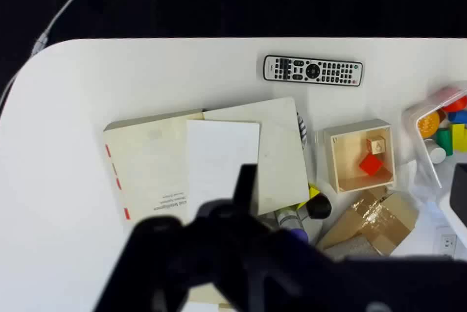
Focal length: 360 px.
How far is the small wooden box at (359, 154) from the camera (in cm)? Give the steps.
Physical span ~ 14.3 cm
Edges: (355, 123), (364, 188)
Apparent span = sqrt((364 - 355)**2 + (188 - 123)**2) = 66 px
Depth = focal length * physical span / apparent span = 360 * 14.3 / 66 = 78.0 cm
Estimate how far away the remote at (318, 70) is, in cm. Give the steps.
Physical span ~ 20.5 cm
Edges: (263, 67), (361, 74)
Apparent span = sqrt((361 - 263)**2 + (74 - 67)**2) = 98 px
Depth = focal length * physical span / apparent span = 360 * 20.5 / 98 = 75.3 cm
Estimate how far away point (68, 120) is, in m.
0.70
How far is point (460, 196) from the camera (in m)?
0.15
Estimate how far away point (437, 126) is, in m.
0.79
